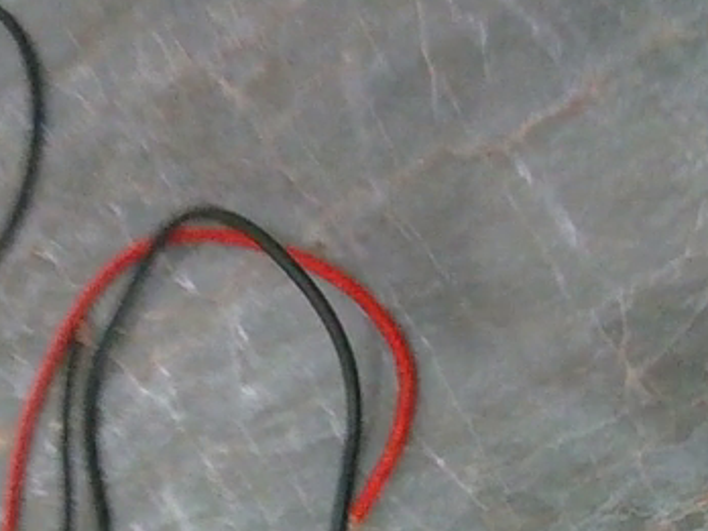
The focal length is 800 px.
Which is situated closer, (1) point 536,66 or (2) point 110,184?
(1) point 536,66

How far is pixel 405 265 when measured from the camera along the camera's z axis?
17.3 centimetres

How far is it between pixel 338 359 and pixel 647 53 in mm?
86

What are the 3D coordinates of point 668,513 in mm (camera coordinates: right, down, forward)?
(57, 45, 148)

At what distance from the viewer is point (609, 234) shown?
0.158 meters

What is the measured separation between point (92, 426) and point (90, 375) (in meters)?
0.014

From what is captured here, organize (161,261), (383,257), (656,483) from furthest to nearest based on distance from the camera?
(161,261) → (383,257) → (656,483)

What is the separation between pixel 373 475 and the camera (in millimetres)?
168

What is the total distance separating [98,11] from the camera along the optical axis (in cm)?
21.6

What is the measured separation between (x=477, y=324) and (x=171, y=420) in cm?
7.9

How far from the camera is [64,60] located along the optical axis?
0.219 m

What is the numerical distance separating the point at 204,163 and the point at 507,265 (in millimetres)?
79

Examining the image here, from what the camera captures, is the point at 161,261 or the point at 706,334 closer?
the point at 706,334

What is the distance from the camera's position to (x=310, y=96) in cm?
18.7

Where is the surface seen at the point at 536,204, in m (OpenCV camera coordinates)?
(0.035, -0.012, 0.164)

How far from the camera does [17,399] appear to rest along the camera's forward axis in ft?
0.698

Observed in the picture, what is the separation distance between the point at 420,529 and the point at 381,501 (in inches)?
0.39

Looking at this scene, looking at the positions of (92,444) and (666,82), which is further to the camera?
(92,444)

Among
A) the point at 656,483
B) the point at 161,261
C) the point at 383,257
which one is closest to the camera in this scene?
the point at 656,483

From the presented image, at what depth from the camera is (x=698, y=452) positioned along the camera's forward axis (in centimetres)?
14.8

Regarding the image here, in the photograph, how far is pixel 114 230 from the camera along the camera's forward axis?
0.205 m

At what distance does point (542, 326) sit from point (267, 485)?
71mm

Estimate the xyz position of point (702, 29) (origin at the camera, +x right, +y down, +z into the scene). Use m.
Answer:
(0.063, -0.043, 0.156)
